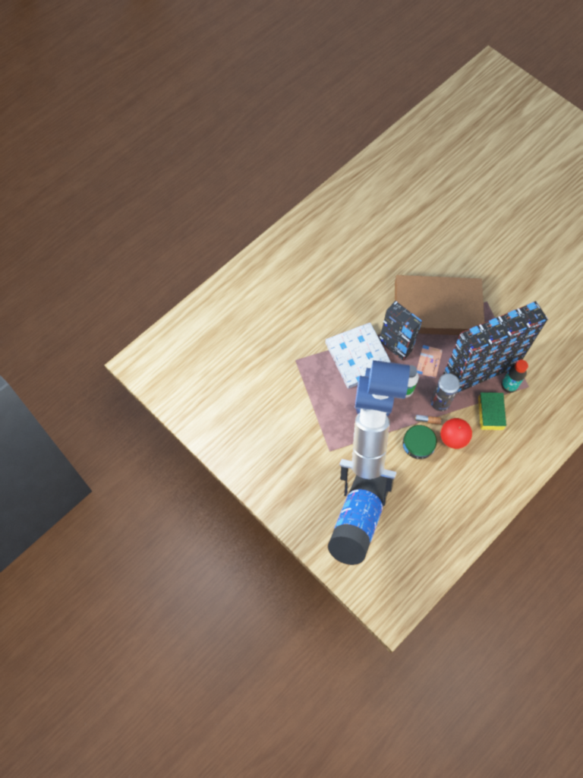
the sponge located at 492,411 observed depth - 2.12 m
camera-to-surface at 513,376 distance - 2.09 m
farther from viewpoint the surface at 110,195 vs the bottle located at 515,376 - The surface at 110,195
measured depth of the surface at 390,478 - 1.85 m
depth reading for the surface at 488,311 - 2.27 m
